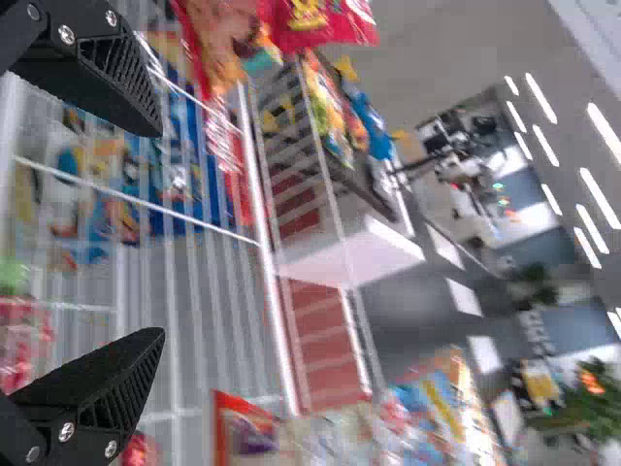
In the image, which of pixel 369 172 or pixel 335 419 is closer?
pixel 335 419

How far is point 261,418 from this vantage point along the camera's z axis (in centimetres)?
27.0

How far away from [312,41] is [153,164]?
9.03 inches

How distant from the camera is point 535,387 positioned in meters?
6.074

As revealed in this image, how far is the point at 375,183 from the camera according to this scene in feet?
5.039

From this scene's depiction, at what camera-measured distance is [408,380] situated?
0.278 m

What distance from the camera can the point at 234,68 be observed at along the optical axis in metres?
0.440

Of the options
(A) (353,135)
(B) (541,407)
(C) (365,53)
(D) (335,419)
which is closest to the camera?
(D) (335,419)

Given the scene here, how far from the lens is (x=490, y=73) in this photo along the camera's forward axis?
2.094 m

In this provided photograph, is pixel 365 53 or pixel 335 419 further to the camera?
pixel 365 53

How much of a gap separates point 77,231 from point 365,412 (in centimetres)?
37.1

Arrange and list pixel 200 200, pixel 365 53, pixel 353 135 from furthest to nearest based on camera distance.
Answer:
pixel 365 53 > pixel 353 135 > pixel 200 200

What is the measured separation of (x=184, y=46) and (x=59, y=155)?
0.653 ft

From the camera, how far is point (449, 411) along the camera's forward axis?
26.3 cm

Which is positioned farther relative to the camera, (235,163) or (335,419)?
(235,163)

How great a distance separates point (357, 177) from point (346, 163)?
9.6cm

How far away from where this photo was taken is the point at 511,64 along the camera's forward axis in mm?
2063

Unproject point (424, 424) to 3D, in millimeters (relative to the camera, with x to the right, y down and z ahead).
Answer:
(75, 133, 261)

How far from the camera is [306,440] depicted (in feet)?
0.847

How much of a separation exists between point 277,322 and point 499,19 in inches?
79.17

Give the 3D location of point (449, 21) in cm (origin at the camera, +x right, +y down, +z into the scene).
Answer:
(63.4, -98.5, 178.3)

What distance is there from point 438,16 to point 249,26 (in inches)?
65.56

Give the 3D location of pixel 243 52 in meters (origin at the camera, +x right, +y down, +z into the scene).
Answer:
(-0.082, -0.203, 0.434)
